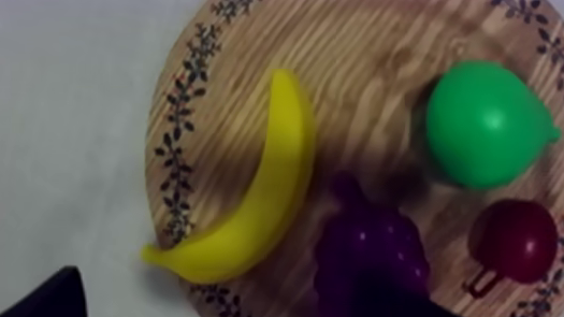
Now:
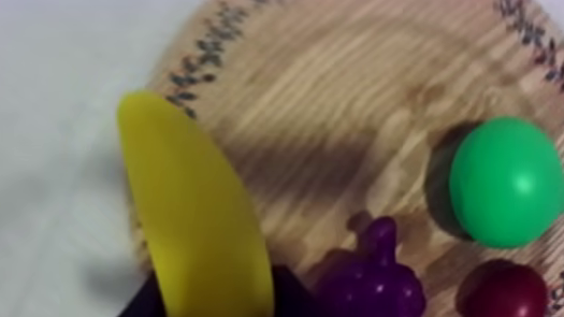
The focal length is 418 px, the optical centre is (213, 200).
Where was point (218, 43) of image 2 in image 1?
[202, 60]
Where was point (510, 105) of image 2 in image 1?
[478, 50]
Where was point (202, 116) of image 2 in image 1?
[200, 126]
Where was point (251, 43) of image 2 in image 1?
[230, 53]
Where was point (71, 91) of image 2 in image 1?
[91, 128]
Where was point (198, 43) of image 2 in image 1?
[185, 65]
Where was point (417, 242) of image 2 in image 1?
[417, 198]
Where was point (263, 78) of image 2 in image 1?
[246, 82]
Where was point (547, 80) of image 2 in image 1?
[508, 17]
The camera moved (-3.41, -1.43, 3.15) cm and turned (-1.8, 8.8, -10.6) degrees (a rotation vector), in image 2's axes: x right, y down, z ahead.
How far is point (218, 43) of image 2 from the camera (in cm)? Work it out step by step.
Match in image 1: (202, 60)
Lens distortion: too large to triangulate
Depth by eye ≈ 23.6 cm
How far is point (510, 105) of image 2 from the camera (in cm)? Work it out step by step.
Match in image 1: (478, 50)
Lens distortion: too large to triangulate
Depth by eye ≈ 20.7 cm
